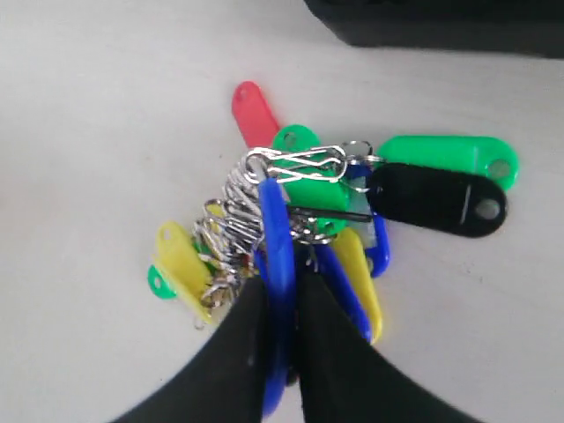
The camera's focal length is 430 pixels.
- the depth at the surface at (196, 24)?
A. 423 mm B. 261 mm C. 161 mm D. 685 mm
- B. 261 mm
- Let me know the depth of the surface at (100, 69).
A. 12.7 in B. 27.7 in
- A. 12.7 in
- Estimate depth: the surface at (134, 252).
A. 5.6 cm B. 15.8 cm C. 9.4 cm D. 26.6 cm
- D. 26.6 cm
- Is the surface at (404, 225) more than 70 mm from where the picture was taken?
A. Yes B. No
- A. Yes
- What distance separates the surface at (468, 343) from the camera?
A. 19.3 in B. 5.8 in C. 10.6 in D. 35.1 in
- B. 5.8 in
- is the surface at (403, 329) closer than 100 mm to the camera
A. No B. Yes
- A. No
